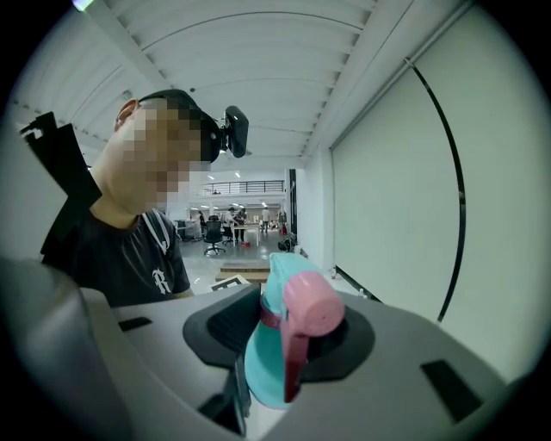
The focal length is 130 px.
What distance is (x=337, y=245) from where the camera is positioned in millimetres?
2025

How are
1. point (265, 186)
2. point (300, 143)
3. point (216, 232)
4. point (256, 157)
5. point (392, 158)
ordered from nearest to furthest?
1. point (392, 158)
2. point (300, 143)
3. point (256, 157)
4. point (216, 232)
5. point (265, 186)

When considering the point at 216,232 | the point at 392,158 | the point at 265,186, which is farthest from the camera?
the point at 265,186

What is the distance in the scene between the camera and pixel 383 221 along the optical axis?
40.47 inches

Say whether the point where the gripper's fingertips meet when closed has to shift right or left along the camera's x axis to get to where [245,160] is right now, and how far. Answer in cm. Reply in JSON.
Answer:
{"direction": "left", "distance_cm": 81.4}

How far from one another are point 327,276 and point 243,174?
454.4cm

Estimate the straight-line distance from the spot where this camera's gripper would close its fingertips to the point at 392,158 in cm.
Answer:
136.1

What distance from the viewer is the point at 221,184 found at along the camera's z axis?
4.78 m

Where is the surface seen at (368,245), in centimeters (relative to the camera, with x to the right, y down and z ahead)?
(99.0, 27.4, 125.7)

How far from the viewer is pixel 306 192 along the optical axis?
304.5 centimetres

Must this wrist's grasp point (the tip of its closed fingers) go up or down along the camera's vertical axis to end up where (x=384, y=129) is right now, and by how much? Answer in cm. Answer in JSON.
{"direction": "up", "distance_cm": 88.8}

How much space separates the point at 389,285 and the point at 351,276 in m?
0.68

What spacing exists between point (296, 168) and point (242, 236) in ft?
10.98

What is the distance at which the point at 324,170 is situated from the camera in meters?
2.06

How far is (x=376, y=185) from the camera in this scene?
1.09 meters

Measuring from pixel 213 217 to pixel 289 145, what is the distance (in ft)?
10.65

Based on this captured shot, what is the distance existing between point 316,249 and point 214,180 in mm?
4286

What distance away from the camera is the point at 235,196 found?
4.91 metres

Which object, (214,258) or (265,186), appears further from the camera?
(265,186)

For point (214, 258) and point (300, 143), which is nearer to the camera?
point (300, 143)

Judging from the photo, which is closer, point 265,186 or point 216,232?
point 216,232

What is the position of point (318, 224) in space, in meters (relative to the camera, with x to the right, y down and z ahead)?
(0.748, 0.076, 2.337)

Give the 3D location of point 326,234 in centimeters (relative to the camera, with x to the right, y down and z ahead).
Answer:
(82.4, 24.7, 213.6)

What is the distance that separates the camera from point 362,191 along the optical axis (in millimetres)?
1323

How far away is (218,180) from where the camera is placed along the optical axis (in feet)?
14.84

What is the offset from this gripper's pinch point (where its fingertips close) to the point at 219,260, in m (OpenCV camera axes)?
(-1.625, 1.068, 3.230)

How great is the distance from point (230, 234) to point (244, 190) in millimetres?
1825
